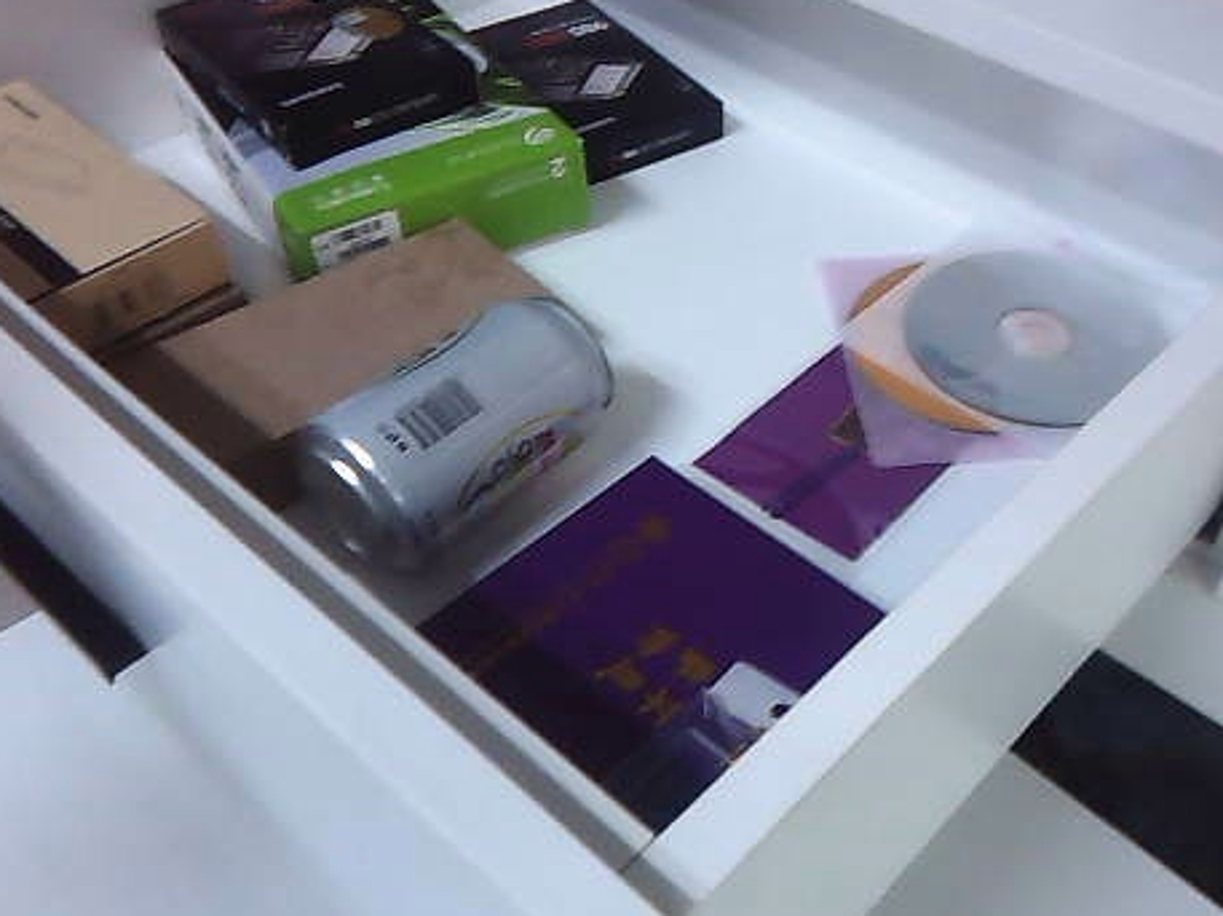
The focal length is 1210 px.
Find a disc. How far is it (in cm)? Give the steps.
Pixel: (1026, 336)
Opposite edges: (1021, 422), (1045, 255)
Size in pixels = √((1045 - 1021)² + (422 - 255)²) = 169 px
Real size ≈ 7.6 cm
Distance from the camera = focal length · real size / size in pixels = 1210 · 7.6 / 169 = 54.4 cm
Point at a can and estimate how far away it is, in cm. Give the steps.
Pixel: (421, 451)
Opposite edges: (329, 520), (590, 328)
Size in pixels = √((590 - 329)² + (520 - 328)²) = 324 px
Real size ≈ 12.7 cm
Distance from the camera = focal length · real size / size in pixels = 1210 · 12.7 / 324 = 47.4 cm
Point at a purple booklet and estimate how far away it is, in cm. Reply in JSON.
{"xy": [651, 636], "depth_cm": 43.2}
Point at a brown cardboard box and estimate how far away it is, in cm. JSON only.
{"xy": [81, 229], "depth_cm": 49.8}
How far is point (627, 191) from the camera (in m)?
0.640
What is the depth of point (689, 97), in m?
0.647
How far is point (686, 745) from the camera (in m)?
0.401
